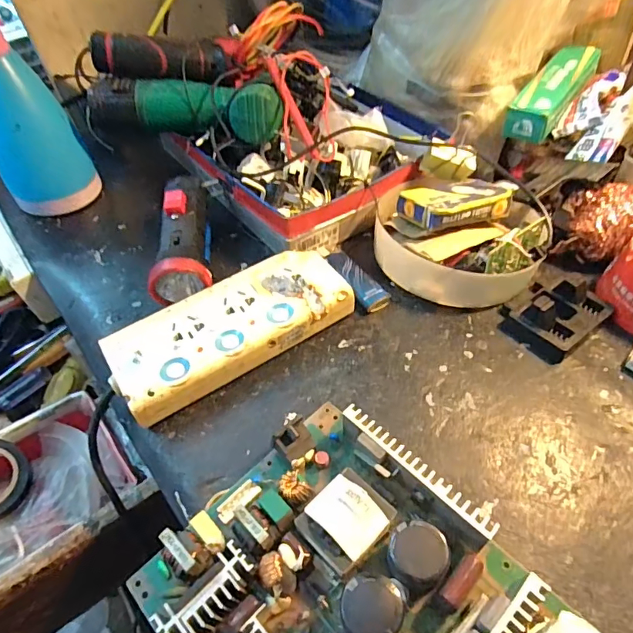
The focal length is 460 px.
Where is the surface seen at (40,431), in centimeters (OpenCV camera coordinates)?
(-24.6, 10.3, 40.6)

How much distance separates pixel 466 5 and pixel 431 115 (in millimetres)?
90

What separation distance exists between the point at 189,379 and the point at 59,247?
232mm

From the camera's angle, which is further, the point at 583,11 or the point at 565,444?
the point at 583,11

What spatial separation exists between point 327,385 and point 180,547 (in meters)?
0.138

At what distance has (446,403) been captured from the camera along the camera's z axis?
307 millimetres

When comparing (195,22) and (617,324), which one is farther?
(195,22)

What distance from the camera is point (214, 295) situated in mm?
344

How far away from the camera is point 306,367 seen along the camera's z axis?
333 millimetres

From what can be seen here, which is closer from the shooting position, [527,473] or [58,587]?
[527,473]

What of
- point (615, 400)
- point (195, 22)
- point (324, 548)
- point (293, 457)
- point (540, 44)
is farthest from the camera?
point (195, 22)

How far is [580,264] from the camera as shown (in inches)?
15.62

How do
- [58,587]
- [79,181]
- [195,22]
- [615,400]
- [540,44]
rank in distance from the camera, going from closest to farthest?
1. [615,400]
2. [58,587]
3. [540,44]
4. [79,181]
5. [195,22]

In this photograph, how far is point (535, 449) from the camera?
0.932 ft

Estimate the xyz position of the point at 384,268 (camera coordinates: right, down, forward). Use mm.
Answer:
(56, -39, 383)

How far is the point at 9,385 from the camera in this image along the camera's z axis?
1.500 feet

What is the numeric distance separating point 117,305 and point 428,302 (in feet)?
0.844

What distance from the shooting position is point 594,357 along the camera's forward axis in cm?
33.2

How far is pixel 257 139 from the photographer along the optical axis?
418 mm

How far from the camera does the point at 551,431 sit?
0.293 m

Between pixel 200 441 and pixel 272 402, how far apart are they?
2.13 inches

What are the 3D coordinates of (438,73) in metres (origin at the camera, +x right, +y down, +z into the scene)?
(0.107, -0.213, 0.417)

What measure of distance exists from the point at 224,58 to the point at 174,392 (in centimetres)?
33.2
